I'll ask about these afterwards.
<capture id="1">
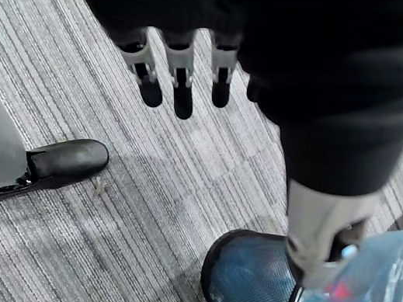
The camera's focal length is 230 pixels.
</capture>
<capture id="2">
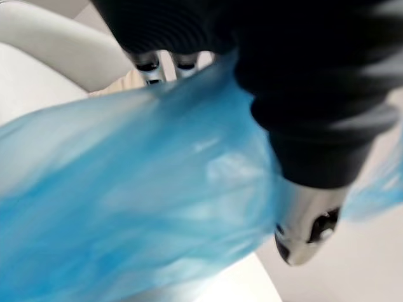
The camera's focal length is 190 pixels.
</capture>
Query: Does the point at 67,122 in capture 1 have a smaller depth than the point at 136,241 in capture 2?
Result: no
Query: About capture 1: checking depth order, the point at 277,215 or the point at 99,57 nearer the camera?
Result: the point at 99,57
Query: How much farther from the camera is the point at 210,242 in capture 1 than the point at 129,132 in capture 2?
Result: 33.3 cm
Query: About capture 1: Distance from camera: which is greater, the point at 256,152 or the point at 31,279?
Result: the point at 256,152
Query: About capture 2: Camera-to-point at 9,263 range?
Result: 13.6 cm
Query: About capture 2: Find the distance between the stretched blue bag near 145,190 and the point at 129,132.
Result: 4.7 cm
